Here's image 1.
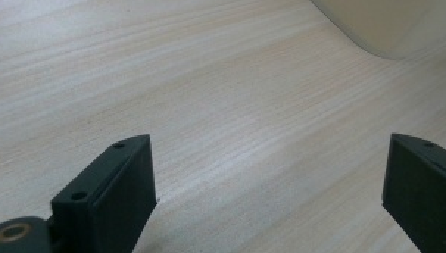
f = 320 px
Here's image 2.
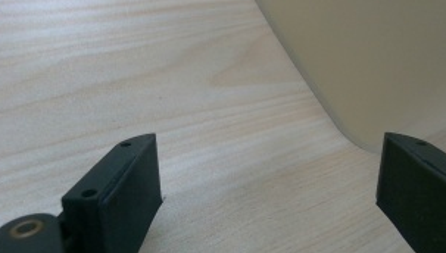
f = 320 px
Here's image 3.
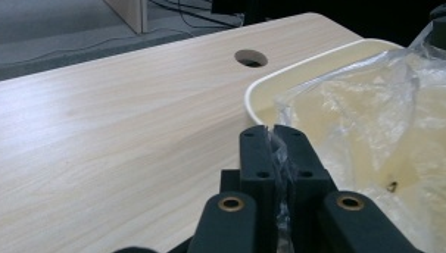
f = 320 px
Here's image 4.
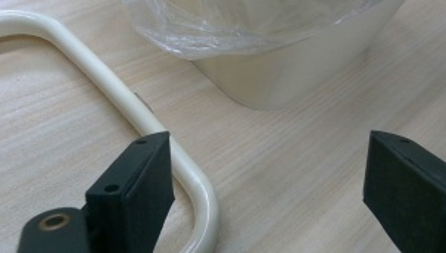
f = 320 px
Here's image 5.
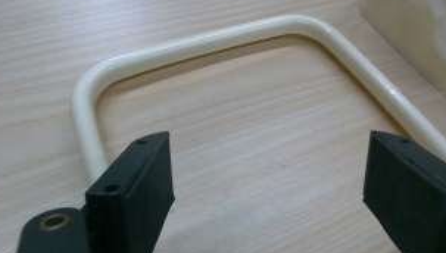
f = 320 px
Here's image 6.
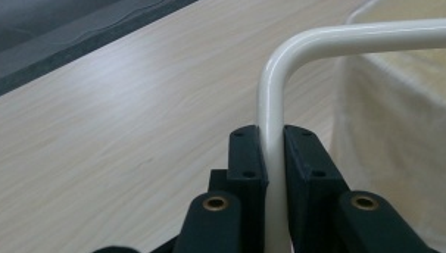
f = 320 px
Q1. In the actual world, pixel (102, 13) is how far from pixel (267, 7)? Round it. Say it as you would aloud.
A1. One hundred forty-five centimetres.

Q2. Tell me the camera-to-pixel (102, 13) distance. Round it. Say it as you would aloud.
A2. One hundred sixty-six centimetres.

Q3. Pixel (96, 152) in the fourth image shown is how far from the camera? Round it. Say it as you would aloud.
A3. Fifteen centimetres.

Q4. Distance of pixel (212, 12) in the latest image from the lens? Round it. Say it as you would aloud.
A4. Forty-six centimetres.

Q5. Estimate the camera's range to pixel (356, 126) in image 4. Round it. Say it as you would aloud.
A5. Nineteen centimetres.

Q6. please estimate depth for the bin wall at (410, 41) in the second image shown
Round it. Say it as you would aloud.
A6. Twelve centimetres.

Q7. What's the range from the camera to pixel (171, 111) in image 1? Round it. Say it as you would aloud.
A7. Fifteen centimetres.

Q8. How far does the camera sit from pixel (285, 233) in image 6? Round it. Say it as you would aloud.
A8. Nine centimetres.

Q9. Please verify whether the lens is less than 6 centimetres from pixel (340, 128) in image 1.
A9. No.

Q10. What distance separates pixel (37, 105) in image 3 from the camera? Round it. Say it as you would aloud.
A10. Thirty-four centimetres.

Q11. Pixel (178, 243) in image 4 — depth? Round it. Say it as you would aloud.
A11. Thirteen centimetres.

